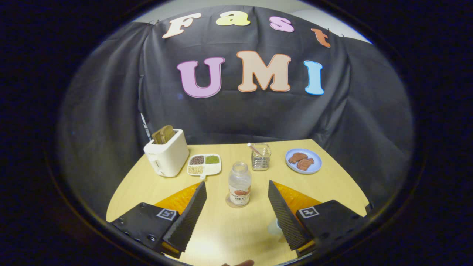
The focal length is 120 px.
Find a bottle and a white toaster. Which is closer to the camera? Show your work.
Bottle: pixel (240, 183), depth ≈ 26.2 cm
White toaster: pixel (167, 152), depth ≈ 37.9 cm
Compare the depths: 26.2 < 37.9
Closer: bottle
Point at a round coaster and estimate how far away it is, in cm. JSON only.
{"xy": [229, 203], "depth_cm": 34.2}
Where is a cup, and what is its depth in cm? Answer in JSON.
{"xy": [274, 226], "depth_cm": 25.0}
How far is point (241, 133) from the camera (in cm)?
81.5
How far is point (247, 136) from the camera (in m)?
0.828
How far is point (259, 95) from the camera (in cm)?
68.9
